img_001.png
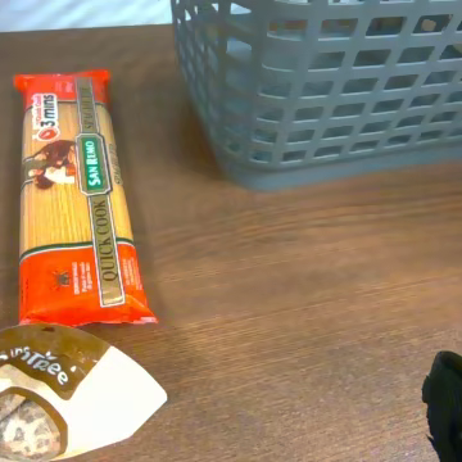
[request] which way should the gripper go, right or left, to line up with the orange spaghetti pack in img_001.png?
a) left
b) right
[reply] a) left
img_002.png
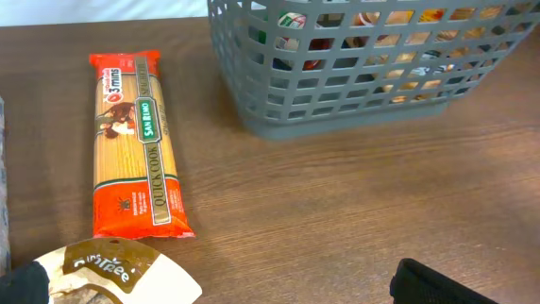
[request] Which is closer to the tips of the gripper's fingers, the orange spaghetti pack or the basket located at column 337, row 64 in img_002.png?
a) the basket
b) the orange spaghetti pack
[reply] b) the orange spaghetti pack
